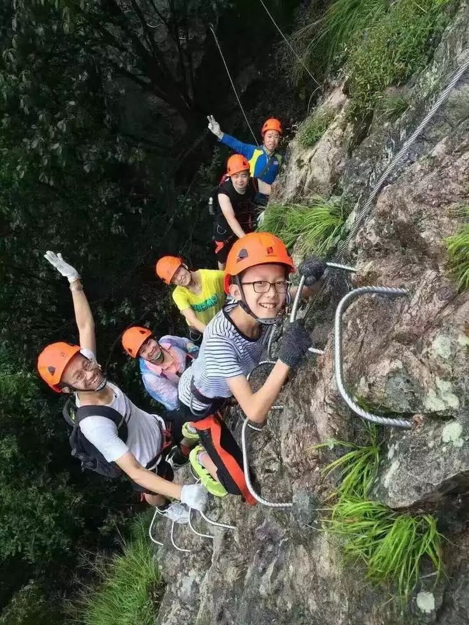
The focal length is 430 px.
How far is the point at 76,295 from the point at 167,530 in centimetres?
385

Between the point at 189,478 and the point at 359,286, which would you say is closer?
the point at 359,286

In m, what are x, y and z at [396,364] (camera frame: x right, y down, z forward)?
(0.80, 0.25, 2.09)

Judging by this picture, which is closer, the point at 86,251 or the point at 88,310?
the point at 88,310

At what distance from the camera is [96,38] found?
20.4 feet

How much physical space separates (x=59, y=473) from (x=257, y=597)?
5.79m

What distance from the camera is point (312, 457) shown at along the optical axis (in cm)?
268

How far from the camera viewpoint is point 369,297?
98.3 inches

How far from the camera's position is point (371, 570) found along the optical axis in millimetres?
2111

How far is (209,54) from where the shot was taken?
29.0ft

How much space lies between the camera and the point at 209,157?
361 inches

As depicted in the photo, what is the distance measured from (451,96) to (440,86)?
0.44 metres

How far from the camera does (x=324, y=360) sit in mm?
2643

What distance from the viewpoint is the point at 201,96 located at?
9.12 m

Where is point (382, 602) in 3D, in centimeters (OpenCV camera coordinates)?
(75, 146, 214)

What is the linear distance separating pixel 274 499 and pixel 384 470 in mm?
1351

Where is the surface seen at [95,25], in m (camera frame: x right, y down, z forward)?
(-2.01, -4.16, 6.16)

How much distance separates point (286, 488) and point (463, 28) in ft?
10.9

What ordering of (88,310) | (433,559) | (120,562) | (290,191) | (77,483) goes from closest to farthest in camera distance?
(433,559) → (88,310) → (290,191) → (120,562) → (77,483)

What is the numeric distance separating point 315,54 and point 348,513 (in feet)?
19.7

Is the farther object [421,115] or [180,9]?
[180,9]

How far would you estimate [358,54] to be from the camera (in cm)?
406

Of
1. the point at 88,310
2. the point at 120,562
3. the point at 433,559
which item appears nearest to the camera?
the point at 433,559
